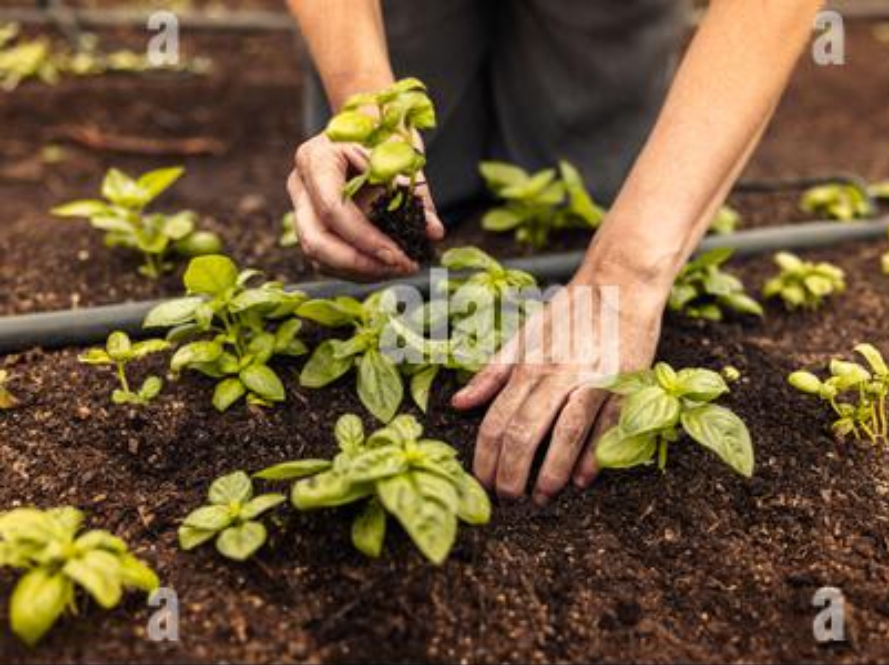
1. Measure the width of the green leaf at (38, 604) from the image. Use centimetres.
Roughly 3.1 cm.
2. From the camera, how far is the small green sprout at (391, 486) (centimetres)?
Roughly 90.1 cm.
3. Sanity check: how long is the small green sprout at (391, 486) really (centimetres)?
Estimated 14.4 cm.
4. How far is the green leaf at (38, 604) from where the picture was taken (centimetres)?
Depth: 87.4 cm.
